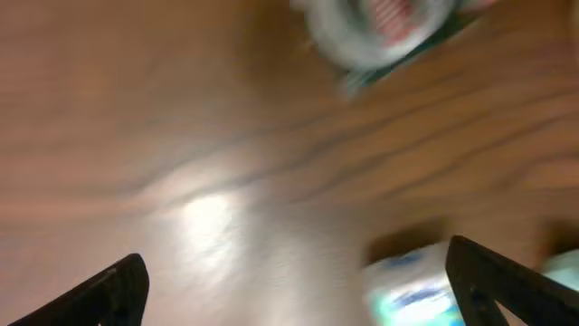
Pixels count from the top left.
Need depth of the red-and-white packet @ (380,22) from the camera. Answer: 5.1 inches
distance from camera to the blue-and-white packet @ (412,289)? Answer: 5.1 inches
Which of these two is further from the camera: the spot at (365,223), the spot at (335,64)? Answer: the spot at (365,223)
